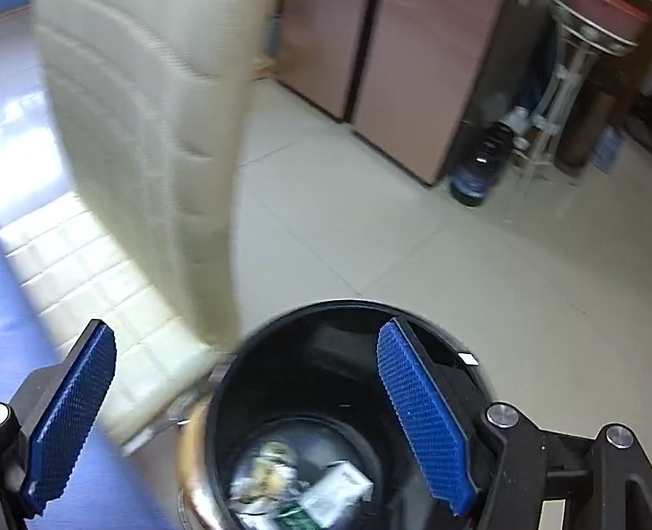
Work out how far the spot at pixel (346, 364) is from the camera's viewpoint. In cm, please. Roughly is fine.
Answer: 38 centimetres.
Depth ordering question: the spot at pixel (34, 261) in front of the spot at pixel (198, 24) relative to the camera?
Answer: Nope.
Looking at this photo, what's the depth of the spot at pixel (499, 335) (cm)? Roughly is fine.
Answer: 123 centimetres.
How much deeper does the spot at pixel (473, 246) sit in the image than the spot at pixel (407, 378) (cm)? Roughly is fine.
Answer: 132 centimetres.
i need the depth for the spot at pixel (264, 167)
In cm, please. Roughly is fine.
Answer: 146 centimetres.
